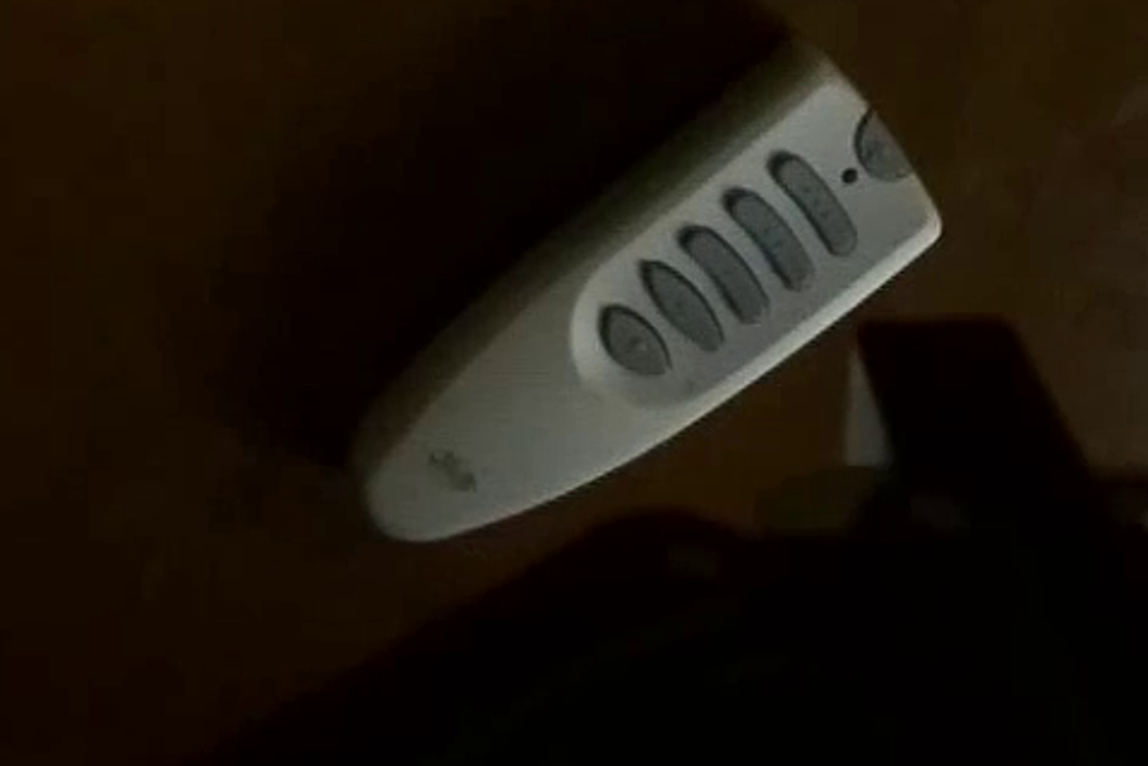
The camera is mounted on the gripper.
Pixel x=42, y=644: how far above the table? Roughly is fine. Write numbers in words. zero centimetres
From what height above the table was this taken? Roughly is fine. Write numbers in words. thirty-four centimetres
